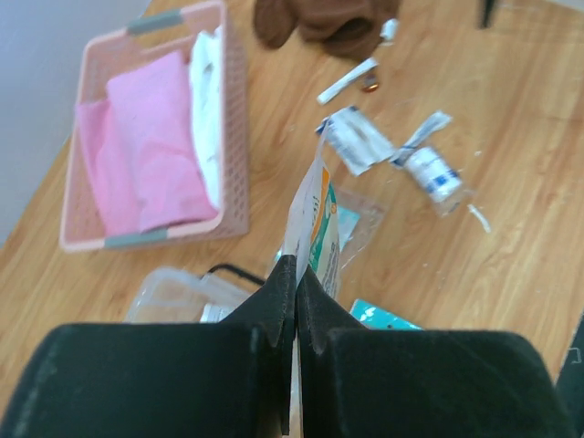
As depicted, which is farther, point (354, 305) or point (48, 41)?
point (48, 41)

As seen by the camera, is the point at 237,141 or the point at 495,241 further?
the point at 237,141

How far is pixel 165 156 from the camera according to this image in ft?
1.28

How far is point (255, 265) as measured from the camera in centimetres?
41.9

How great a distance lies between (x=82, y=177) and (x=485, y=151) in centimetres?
47.4

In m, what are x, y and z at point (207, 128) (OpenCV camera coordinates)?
(-0.098, -0.102, 0.387)

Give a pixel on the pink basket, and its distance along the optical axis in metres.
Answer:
(235, 119), 0.428 metres

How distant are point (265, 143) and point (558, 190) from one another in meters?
0.33

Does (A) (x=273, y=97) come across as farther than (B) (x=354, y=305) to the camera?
Yes

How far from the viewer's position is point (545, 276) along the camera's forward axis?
334 mm

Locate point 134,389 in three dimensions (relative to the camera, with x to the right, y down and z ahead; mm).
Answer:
(-14, 14, 31)

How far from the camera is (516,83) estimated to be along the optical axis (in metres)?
0.39

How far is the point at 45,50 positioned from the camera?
49.6 cm

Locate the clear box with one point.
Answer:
(174, 292)

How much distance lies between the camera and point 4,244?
1.782 ft

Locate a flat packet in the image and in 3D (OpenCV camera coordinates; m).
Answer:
(316, 214), at (0.008, -0.003, 0.148)

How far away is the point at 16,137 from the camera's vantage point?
506 millimetres

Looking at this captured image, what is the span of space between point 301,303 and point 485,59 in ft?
1.41

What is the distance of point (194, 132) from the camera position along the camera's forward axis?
0.39 meters

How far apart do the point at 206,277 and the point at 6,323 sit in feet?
1.32
